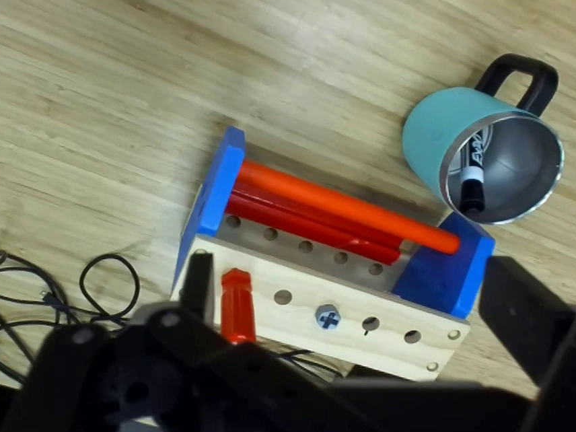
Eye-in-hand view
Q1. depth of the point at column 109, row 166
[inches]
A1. ~18.5 inches.

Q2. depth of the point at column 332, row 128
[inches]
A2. ~18.5 inches.

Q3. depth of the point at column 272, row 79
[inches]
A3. ~17.6 inches.

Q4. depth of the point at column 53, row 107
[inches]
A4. ~17.3 inches.

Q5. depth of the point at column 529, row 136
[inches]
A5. ~15.6 inches.

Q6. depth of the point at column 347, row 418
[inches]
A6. ~3.0 inches.

